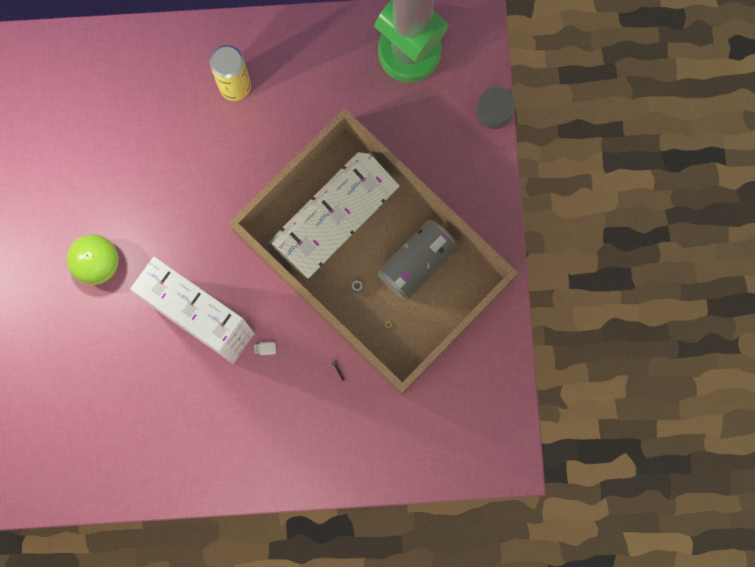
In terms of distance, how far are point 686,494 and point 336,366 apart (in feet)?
3.266

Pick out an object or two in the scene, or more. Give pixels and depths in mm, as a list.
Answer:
- box (333,213): 2111 mm
- can (230,72): 2095 mm

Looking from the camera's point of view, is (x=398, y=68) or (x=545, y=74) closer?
(x=398, y=68)

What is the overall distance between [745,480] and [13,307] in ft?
5.012

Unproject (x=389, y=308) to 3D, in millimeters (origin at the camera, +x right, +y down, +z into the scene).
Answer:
(20, 40, 2172)

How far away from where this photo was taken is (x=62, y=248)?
2188 mm

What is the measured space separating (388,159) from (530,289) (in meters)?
0.808

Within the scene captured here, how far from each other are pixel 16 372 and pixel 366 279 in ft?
1.899

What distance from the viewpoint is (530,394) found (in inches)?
84.84

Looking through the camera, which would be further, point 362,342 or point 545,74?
point 545,74

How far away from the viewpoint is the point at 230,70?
82.49 inches

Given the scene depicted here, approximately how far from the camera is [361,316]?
2.170 m

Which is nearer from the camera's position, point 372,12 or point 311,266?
point 311,266

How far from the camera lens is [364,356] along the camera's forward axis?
2.102 metres

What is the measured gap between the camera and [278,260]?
2184 mm

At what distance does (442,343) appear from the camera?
209.2 cm

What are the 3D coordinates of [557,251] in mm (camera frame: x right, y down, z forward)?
(381, -68, 2866)

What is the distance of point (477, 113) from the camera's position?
7.244 feet
